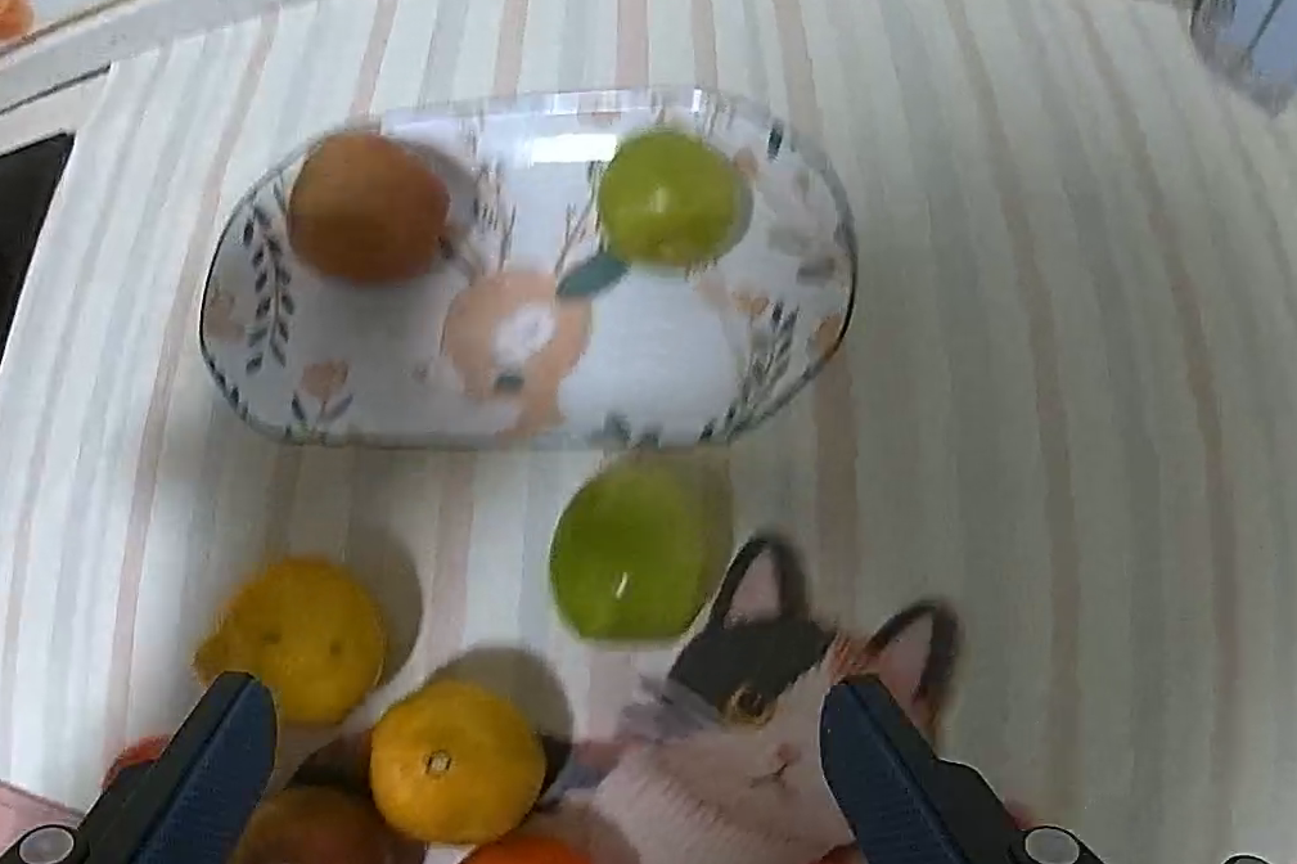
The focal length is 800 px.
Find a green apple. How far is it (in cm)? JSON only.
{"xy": [669, 197], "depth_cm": 27.5}
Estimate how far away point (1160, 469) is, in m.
0.260
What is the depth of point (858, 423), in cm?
29.3
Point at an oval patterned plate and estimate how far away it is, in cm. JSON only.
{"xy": [666, 368], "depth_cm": 30.5}
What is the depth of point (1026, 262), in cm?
29.4
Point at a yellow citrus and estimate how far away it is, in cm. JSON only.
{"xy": [454, 760], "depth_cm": 24.1}
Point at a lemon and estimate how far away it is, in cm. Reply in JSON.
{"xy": [300, 640], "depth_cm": 25.4}
